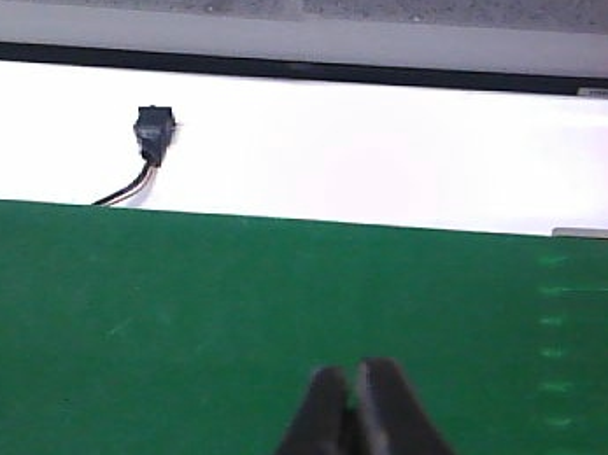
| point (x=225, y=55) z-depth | 56.5 centimetres |
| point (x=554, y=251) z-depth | 36.3 centimetres |
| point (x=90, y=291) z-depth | 36.9 centimetres |
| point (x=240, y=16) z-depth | 51.9 centimetres |
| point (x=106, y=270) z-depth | 37.6 centimetres |
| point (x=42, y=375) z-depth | 34.6 centimetres |
